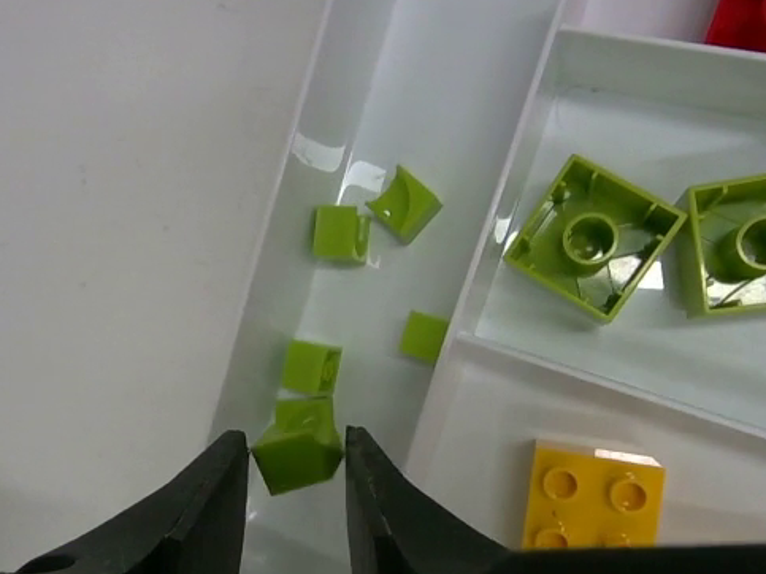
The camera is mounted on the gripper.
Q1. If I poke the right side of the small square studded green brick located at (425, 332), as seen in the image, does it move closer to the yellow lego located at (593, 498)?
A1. No

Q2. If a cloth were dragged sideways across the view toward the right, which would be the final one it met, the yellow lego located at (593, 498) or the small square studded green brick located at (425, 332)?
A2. The yellow lego

